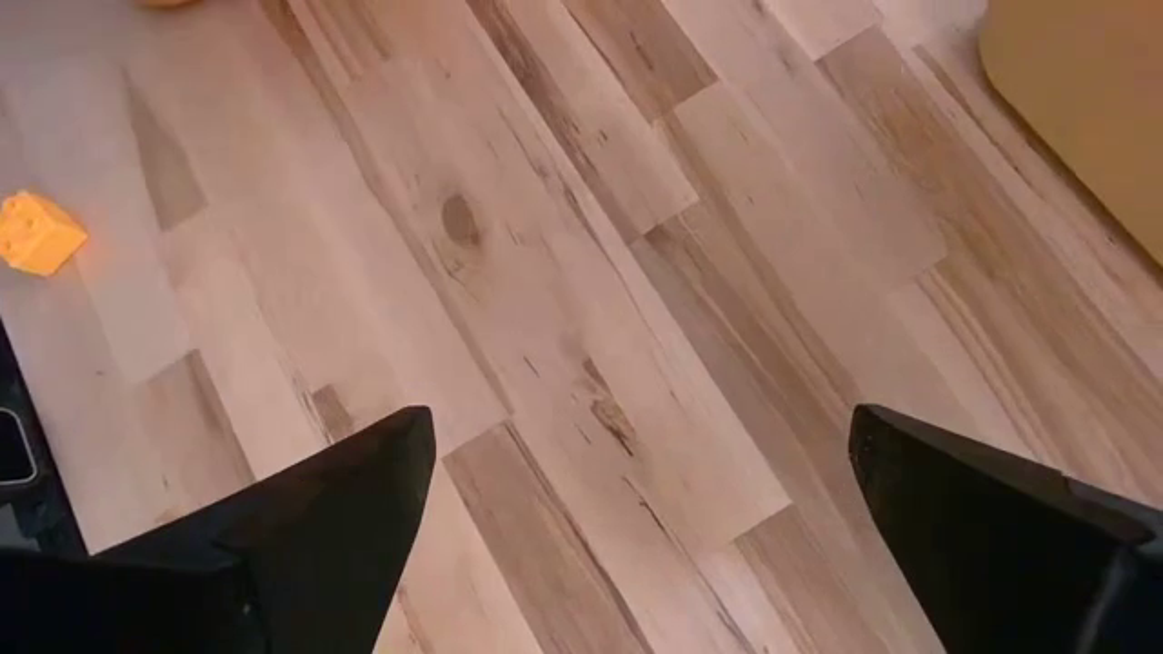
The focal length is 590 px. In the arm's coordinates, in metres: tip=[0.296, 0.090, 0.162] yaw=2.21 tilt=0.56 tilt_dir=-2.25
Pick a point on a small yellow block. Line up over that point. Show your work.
Small yellow block: pixel (42, 235)
Going straight down, the gripper lands at: (673, 434)
Gap right in the image: about -0.334 m
Gap up in the image: about 0.106 m
Image right, in the arm's axes = (cos(yaw), sin(yaw)) = (cos(2.21), sin(2.21)) = (-0.597, 0.803)
Image up, in the arm's axes = (-sin(yaw), cos(yaw)) = (-0.803, -0.597)
Move = gap right * image right + gap up * image up = -0.334 * (-0.597, 0.803) + 0.106 * (-0.803, -0.597) = (0.114, -0.331) m
New position = tip + move = (0.296, 0.090) + (0.114, -0.331) = (0.410, -0.241) m
Distance to move = sqrt(0.114^2 + (-0.331)^2) = 0.350 m
Lined up to begin with (within 0.02 m)? 0.350 >= 0.02, so no
